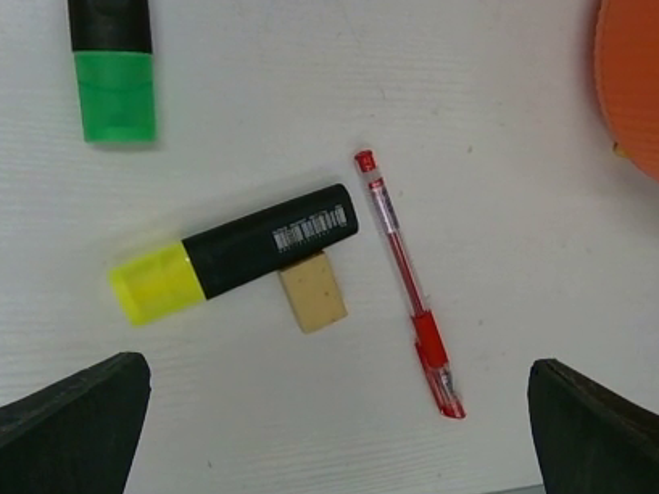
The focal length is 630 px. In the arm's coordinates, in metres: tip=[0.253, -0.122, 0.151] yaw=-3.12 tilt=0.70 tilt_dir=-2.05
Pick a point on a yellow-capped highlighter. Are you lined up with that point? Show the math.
Yellow-capped highlighter: at (236, 250)
Spot straight below the gripper: (234, 262)
Gap right in the image ≈ 0.001 m
Gap up in the image ≈ 0.005 m
Image right, in the arm's axes = (cos(yaw), sin(yaw)) = (cos(-3.12), sin(-3.12)) = (-1.000, -0.022)
Image up, in the arm's axes = (-sin(yaw), cos(yaw)) = (0.022, -1.000)
Move = gap right × image right + gap up × image up = 0.001 × (-1.000, -0.022) + 0.005 × (0.022, -1.000) = (-0.001, -0.005) m
New position = tip + move = (0.253, -0.122) + (-0.001, -0.005) = (0.252, -0.127) m
Distance to move = √((-0.001)² + (-0.005)²) = 0.005 m
Lined up (within 0.02 m)? 0.005 < 0.02, so yes
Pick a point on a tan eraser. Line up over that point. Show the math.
Tan eraser: at (313, 290)
Spot straight below the gripper: (234, 262)
Gap right in the image ≈ 0.035 m
Gap up in the image ≈ -0.016 m
Image right, in the arm's axes = (cos(yaw), sin(yaw)) = (cos(-3.12), sin(-3.12)) = (-1.000, -0.022)
Image up, in the arm's axes = (-sin(yaw), cos(yaw)) = (0.022, -1.000)
Move = gap right × image right + gap up × image up = 0.035 × (-1.000, -0.022) + (-0.016) × (0.022, -1.000) = (-0.035, 0.015) m
New position = tip + move = (0.253, -0.122) + (-0.035, 0.015) = (0.218, -0.107) m
Distance to move = √((-0.035)² + 0.015²) = 0.038 m
Lined up to begin with (within 0.02 m)? 0.038 ≥ 0.02, so no
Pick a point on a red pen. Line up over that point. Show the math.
Red pen: at (410, 282)
Spot straight below the gripper: (234, 262)
Gap right in the image ≈ 0.085 m
Gap up in the image ≈ -0.019 m
Image right, in the arm's axes = (cos(yaw), sin(yaw)) = (cos(-3.12), sin(-3.12)) = (-1.000, -0.022)
Image up, in the arm's axes = (-sin(yaw), cos(yaw)) = (0.022, -1.000)
Move = gap right × image right + gap up × image up = 0.085 × (-1.000, -0.022) + (-0.019) × (0.022, -1.000) = (-0.085, 0.017) m
New position = tip + move = (0.253, -0.122) + (-0.085, 0.017) = (0.168, -0.105) m
Distance to move = √((-0.085)² + 0.017²) = 0.087 m
Lined up to begin with (within 0.02 m)? 0.087 ≥ 0.02, so no
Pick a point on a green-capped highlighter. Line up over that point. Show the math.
Green-capped highlighter: at (107, 12)
Spot straight below the gripper: (234, 262)
Gap right in the image ≈ -0.040 m
Gap up in the image ≈ 0.093 m
Image right, in the arm's axes = (cos(yaw), sin(yaw)) = (cos(-3.12), sin(-3.12)) = (-1.000, -0.022)
Image up, in the arm's axes = (-sin(yaw), cos(yaw)) = (0.022, -1.000)
Move = gap right × image right + gap up × image up = -0.040 × (-1.000, -0.022) + 0.093 × (0.022, -1.000) = (0.042, -0.092) m
New position = tip + move = (0.253, -0.122) + (0.042, -0.092) = (0.295, -0.214) m
Distance to move = √(0.042² + (-0.092)²) = 0.101 m
Lined up to begin with (within 0.02 m)? 0.101 ≥ 0.02, so no
